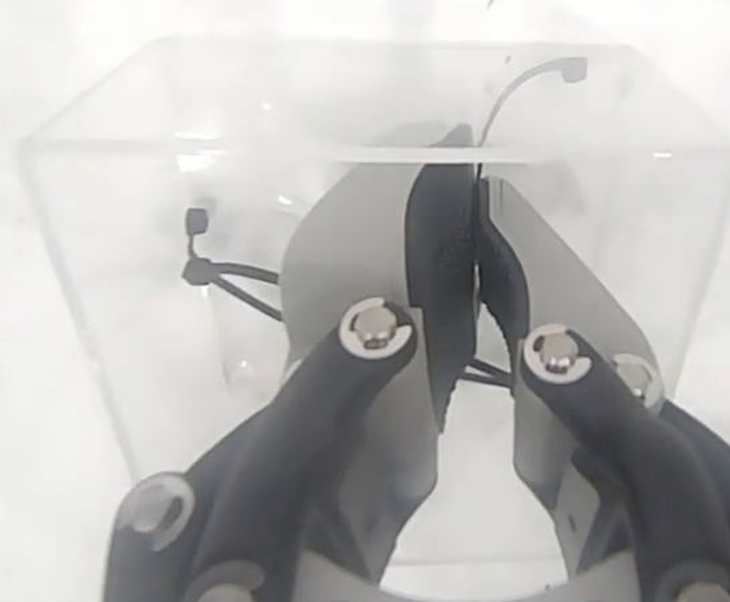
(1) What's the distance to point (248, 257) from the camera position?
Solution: roughly 5.8 inches
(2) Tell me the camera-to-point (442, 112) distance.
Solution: roughly 4.8 inches
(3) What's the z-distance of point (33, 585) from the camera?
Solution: roughly 9.1 inches
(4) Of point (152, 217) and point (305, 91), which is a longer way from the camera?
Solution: point (152, 217)
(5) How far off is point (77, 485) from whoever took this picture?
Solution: roughly 7.8 inches
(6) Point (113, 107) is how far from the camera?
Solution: roughly 5.0 inches
